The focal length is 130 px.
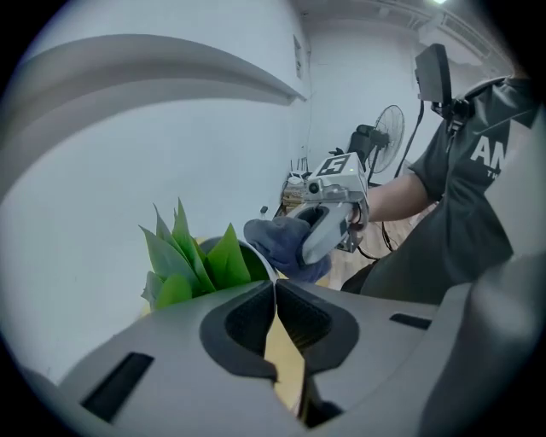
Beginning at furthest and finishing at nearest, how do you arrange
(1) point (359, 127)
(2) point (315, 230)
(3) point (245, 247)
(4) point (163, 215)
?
(1) point (359, 127), (4) point (163, 215), (2) point (315, 230), (3) point (245, 247)

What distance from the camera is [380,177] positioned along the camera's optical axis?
1.966 m

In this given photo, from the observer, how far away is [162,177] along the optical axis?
36.6 cm

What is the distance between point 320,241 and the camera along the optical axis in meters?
0.128

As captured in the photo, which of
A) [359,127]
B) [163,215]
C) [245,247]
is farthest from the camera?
[359,127]

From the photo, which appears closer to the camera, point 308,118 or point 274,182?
point 274,182

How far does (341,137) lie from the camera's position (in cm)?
176.6

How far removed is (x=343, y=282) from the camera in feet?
3.342

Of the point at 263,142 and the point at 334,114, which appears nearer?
the point at 263,142

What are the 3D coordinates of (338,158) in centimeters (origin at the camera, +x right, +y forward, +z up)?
(11.6, 20.4, 10.7)

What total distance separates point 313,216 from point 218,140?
2.097 ft

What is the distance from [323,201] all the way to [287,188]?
1463mm

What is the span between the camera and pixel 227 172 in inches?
27.22

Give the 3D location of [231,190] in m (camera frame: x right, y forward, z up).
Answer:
(-0.257, 0.761, 0.168)

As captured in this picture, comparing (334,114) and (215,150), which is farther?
(334,114)

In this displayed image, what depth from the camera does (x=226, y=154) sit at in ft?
2.122

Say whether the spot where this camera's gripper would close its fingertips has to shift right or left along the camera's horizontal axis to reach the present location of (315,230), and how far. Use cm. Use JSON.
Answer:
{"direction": "right", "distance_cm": 4.0}

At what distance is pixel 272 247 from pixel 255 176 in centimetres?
93.8

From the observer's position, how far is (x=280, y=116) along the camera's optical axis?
1150 millimetres

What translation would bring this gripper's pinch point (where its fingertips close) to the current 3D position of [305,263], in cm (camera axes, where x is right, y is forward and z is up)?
(2.6, 1.9, 0.6)

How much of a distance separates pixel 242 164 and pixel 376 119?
2261mm

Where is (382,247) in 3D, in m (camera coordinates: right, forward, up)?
(1.271, 1.211, -0.349)

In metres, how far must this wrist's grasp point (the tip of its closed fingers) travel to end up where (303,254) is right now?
0.033

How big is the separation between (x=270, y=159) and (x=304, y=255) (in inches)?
46.92

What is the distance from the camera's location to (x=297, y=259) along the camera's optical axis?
131 mm

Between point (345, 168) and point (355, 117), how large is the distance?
7.624 ft
